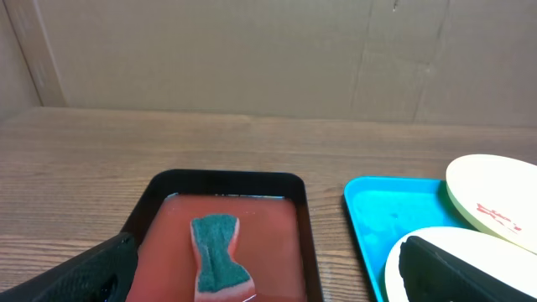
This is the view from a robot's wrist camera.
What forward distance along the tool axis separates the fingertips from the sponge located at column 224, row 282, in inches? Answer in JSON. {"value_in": 3.4}
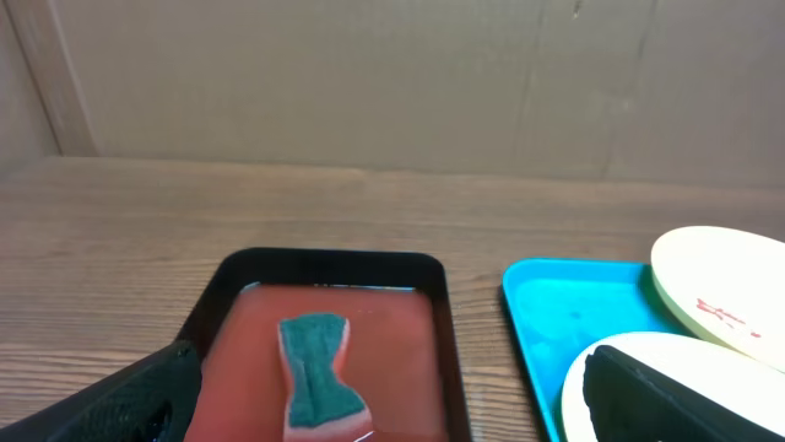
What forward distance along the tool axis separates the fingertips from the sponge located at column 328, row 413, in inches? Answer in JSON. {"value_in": 3.4}
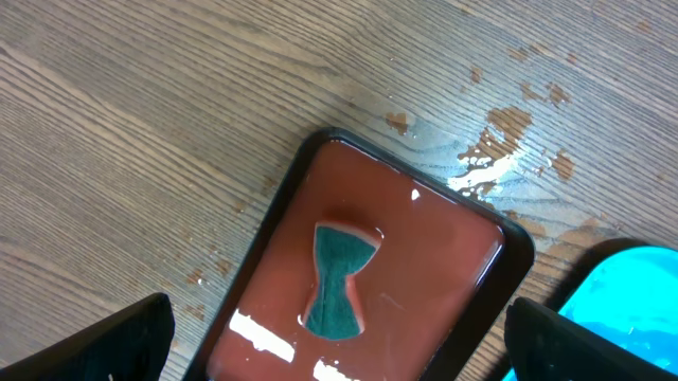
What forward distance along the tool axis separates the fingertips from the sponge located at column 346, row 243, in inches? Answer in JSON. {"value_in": 5.8}
